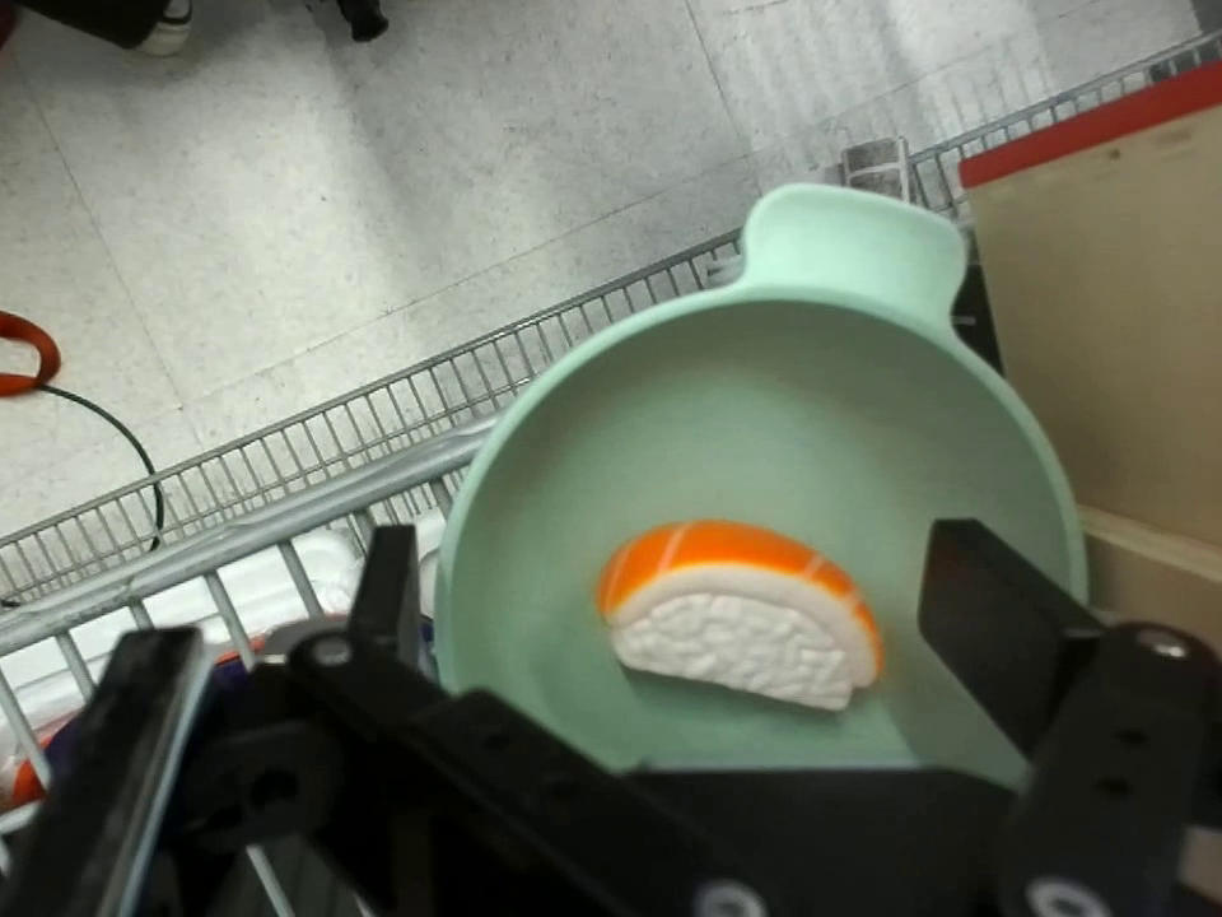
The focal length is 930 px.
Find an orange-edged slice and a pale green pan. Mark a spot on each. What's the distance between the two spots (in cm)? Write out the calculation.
Orange-edged slice: at (732, 609), depth ≈ 19.1 cm
Pale green pan: at (783, 405), depth ≈ 18.1 cm
Gap across the image ≈ 4.2 cm
Depth gap = 19.1 - 18.1 = 1.0 cm
Total distance = sqrt(gap across the image^2 + depth gap^2) = sqrt(4.2^2 + 1.0^2) = 4.3 cm
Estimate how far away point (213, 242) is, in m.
0.902
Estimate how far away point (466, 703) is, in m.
0.099
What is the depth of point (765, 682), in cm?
19.4
